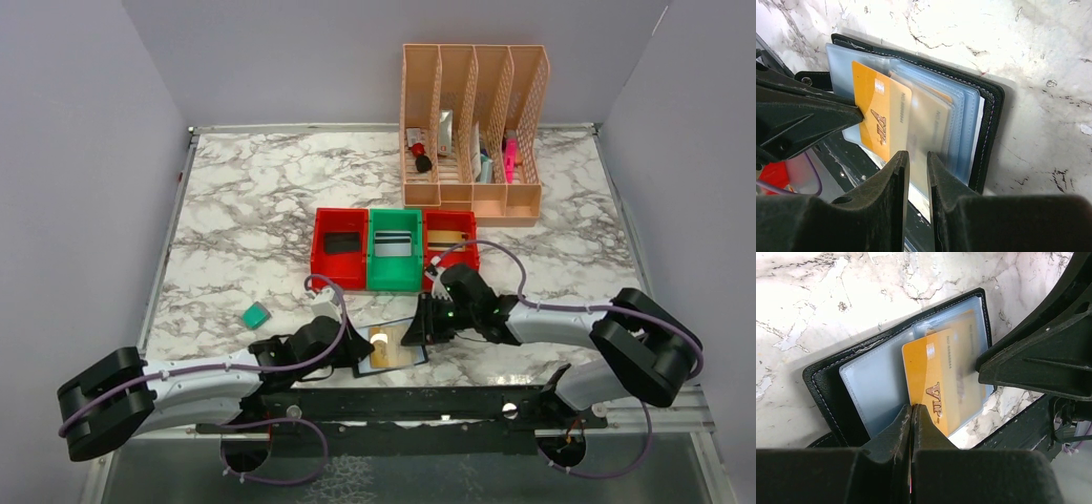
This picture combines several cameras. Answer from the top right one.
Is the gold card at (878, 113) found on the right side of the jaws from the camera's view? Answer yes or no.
no

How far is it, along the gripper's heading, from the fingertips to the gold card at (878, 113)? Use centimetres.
Roughly 3.7 cm ahead of the tips.

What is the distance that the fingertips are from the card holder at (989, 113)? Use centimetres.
That's about 5.9 cm.

